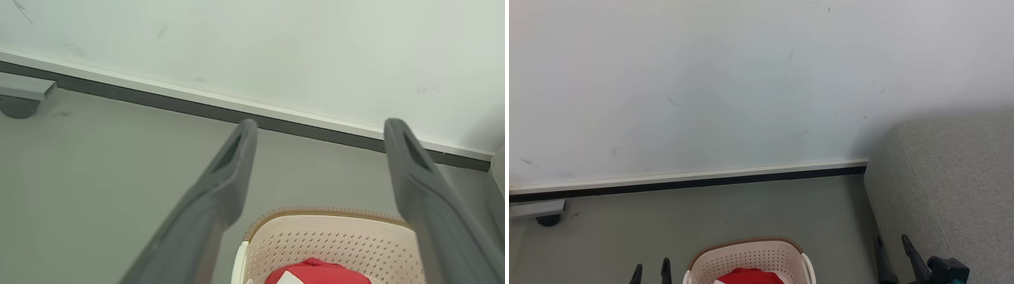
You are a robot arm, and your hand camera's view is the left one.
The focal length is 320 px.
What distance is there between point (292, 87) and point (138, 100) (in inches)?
13.04

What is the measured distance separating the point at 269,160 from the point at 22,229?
1.357 feet

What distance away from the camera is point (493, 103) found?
628 mm

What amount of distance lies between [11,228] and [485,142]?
952mm

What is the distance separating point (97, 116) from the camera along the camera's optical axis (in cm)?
70.5

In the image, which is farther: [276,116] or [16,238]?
[276,116]

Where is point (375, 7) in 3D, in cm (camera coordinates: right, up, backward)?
(22.3, 24.6, -53.9)

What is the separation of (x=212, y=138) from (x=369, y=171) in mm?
357

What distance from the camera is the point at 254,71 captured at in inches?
26.05

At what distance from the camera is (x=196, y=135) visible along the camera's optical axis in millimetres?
713

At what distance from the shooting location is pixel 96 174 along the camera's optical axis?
0.61m

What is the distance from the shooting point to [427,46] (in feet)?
1.86

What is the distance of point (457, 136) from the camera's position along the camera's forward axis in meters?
0.70

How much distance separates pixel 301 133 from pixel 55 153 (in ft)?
1.55

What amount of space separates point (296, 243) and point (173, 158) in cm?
30.1

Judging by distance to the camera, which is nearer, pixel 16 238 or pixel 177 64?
pixel 16 238

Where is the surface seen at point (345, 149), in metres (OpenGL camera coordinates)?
(0.224, -0.019, -0.746)

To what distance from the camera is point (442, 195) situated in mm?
71

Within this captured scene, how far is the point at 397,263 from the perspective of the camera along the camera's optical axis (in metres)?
0.49

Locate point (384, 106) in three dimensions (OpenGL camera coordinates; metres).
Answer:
(0.295, 0.078, -0.675)
